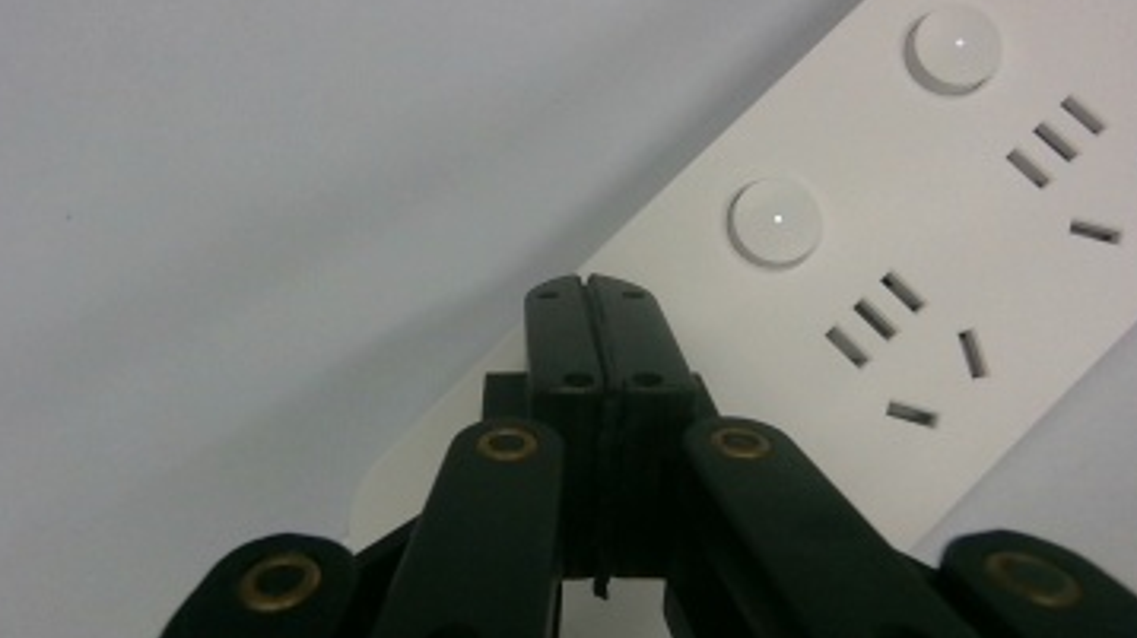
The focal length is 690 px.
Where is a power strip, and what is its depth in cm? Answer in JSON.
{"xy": [935, 220], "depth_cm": 11.2}
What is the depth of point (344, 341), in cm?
14.5
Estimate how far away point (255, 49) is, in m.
0.16
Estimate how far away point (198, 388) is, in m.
0.15
